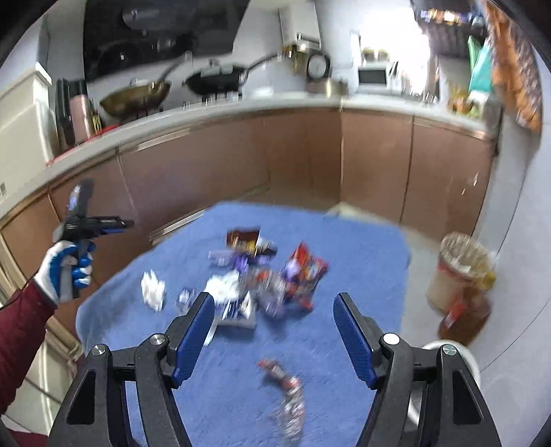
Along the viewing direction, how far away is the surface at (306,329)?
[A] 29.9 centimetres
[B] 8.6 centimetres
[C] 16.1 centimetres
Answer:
A
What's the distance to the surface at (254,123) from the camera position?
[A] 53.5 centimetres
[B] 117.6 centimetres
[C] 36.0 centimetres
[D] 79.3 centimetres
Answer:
D
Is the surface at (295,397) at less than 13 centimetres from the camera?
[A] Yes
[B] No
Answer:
B
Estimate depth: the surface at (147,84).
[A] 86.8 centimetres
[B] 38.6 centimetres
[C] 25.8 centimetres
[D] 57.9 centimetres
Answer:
D
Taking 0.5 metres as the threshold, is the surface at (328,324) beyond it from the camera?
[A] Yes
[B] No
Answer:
B
